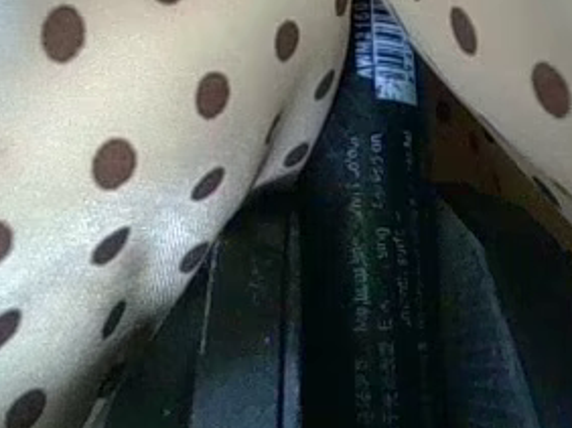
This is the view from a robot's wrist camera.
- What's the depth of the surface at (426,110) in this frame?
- roughly 9.2 centimetres
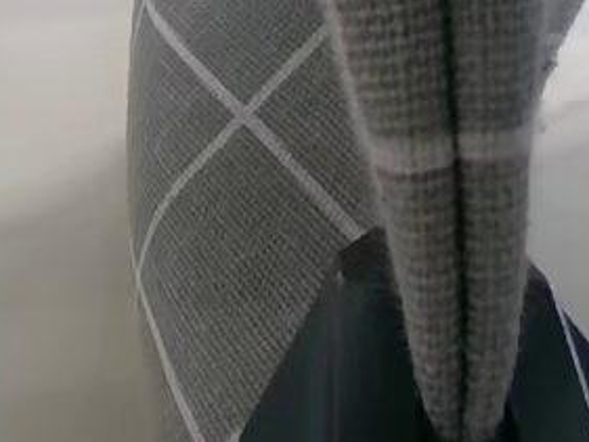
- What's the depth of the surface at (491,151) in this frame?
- roughly 6.0 centimetres
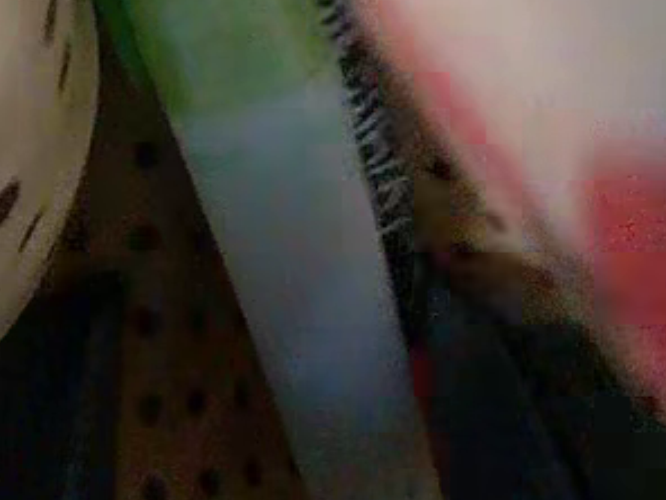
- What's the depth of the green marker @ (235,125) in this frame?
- roughly 8.0 centimetres
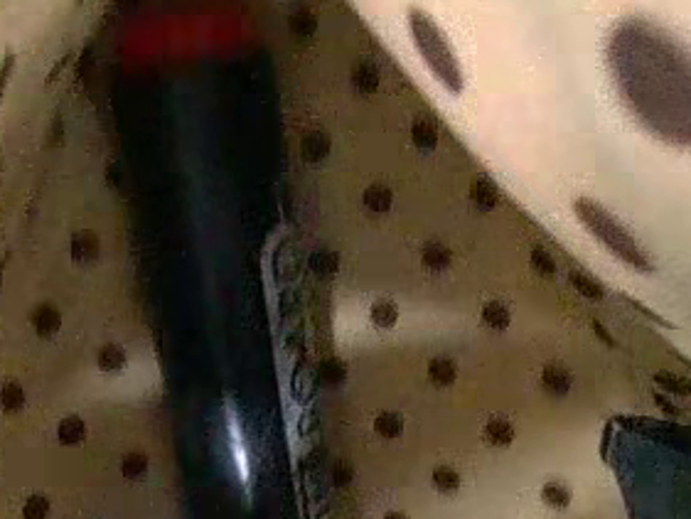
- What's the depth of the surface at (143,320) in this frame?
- roughly 12.3 centimetres
